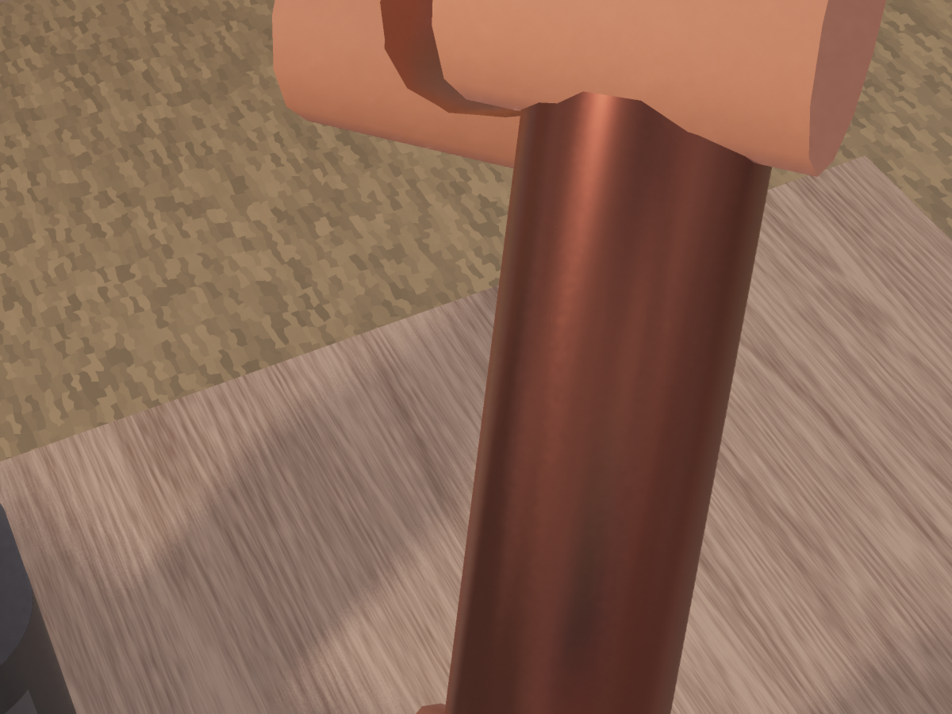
> In terms of distance from the camera, does the point at 533,687 exceed the point at 61,649? Return a boolean.
false
> How far off is the point at 38,655 from whoever took this picture (centimeters)? Leave out the unit.
65.2
> Which is the more distant of the point at 615,86 and the point at 370,84?
point at 370,84
> Next, the distance between the point at 533,687 and the point at 38,655. [centimeters] Leave out the unit.
24.0
> How far is the point at 4,688 from where the picture was taken (centimeters)? Leave out the unit.
63.5
